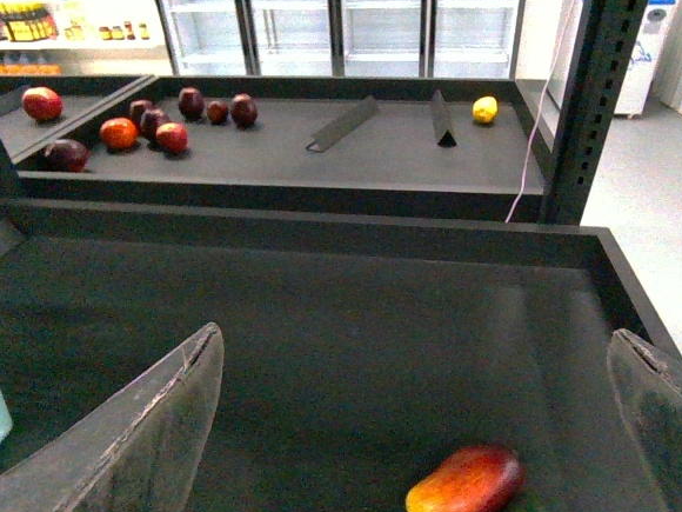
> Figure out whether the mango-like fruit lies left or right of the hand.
right
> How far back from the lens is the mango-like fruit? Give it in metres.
0.438
